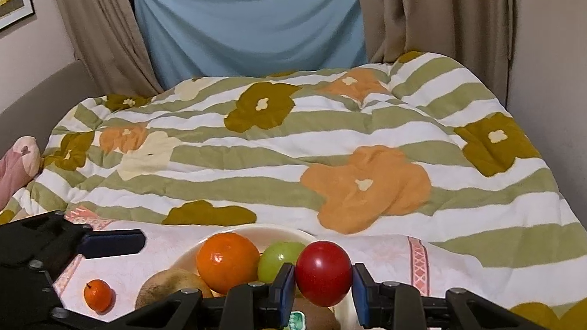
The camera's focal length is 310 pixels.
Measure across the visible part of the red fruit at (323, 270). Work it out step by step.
Physical size ≈ 3.1 cm
Opposite edges: (323, 241), (323, 306)
Size in pixels = 306 − 241 = 65 px
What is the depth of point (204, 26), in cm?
127.8
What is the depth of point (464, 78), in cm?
82.7
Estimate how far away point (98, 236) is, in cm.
16.8
